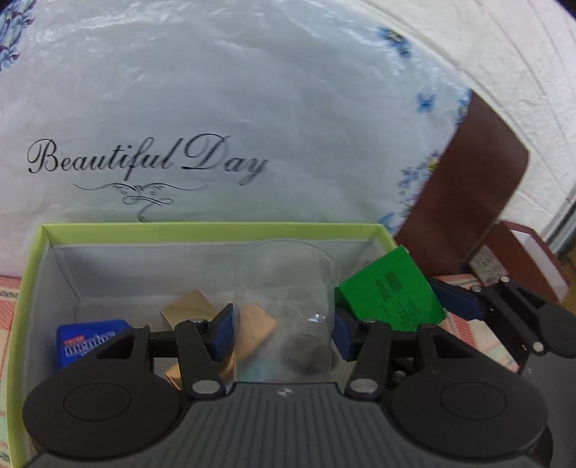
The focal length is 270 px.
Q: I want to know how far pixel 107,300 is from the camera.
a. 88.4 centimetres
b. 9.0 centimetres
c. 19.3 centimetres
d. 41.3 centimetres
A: c
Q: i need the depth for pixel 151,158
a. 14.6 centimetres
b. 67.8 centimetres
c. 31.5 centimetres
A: a
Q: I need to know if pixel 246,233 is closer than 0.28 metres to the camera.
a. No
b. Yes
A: b
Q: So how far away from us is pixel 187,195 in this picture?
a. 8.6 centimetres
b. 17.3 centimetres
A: b
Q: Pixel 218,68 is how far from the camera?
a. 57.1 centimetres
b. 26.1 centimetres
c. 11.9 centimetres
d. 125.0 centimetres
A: c
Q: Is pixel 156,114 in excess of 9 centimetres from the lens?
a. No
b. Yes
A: b
